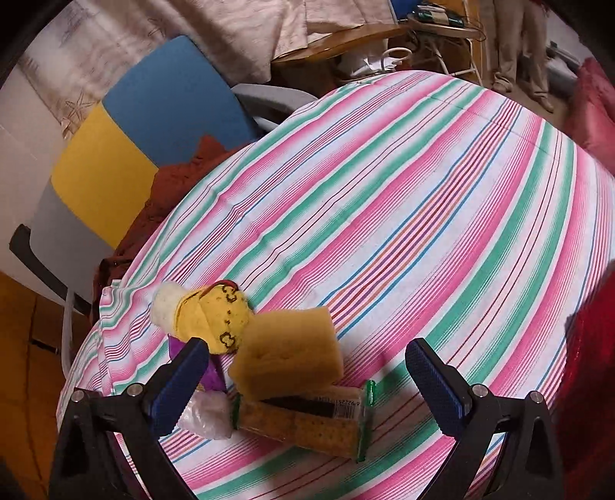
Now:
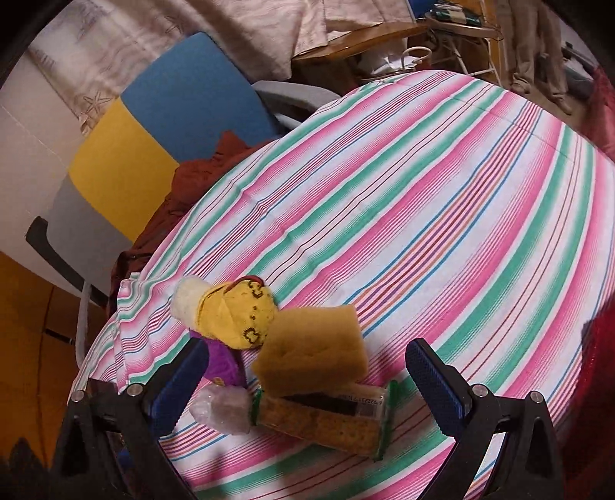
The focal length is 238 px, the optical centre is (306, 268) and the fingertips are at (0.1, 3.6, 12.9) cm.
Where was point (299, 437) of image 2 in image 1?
[280, 440]
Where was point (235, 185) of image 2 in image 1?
[212, 189]
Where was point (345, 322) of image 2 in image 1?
[319, 325]
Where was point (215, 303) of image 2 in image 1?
[191, 308]
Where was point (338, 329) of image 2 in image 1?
[312, 332]
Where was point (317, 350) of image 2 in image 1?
[292, 353]
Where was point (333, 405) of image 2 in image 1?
[310, 408]
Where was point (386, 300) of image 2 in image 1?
[361, 301]
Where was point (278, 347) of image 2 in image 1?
[254, 352]
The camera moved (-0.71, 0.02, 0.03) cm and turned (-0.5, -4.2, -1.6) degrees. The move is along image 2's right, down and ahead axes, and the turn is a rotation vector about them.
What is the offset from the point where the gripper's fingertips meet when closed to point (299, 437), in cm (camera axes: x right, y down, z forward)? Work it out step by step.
Same point in image 1: (280, 440)
Lens distortion: too large to triangulate
Depth ≈ 14.0 cm
Right of the camera ≈ -0.5 cm
Down from the camera ≈ 12.2 cm
Offset = (right, down, depth) - fingertips = (-0.5, 12.2, 14.0) - (0.1, 3.6, 12.9) = (-0.6, 8.6, 1.1) cm
Between the fingers? no
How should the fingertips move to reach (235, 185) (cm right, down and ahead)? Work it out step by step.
Same point in image 1: (212, 189)
Lens distortion: small
Without the rotation = (212, 189) rotated by (0.5, 4.2, 1.6) degrees = (234, 186)
Shift in x = 234 - 235 = -1 px, too small to triangulate
Depth ≈ 31.8 cm
Right of the camera ≈ -10.2 cm
Down from the camera ≈ -12.1 cm
Offset = (right, down, depth) - fingertips = (-10.2, -12.1, 31.8) - (0.1, 3.6, 12.9) = (-10.3, -15.7, 18.9) cm
Between the fingers? no
